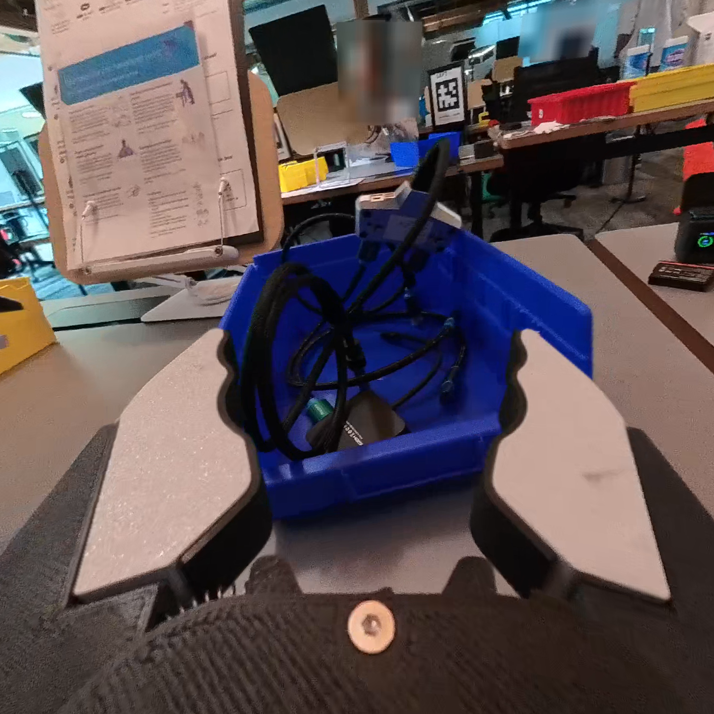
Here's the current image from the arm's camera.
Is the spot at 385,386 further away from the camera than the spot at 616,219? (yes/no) no
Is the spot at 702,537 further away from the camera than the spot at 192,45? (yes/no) no
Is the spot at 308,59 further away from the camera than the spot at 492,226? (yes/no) no
